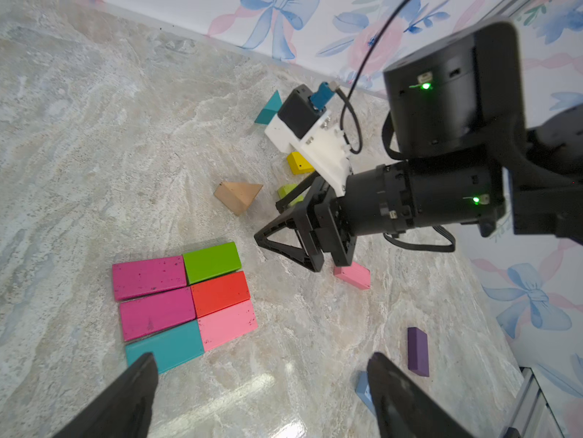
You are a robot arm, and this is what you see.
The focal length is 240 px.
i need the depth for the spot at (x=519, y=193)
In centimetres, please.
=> Approximately 16.7 cm
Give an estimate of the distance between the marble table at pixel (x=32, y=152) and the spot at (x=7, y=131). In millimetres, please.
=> Approximately 24 mm
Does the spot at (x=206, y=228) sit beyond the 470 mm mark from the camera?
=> No
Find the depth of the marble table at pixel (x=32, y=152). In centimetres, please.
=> Approximately 19.4 cm
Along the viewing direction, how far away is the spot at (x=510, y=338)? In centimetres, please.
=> Approximately 66.3 cm
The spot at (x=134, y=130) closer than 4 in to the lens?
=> No
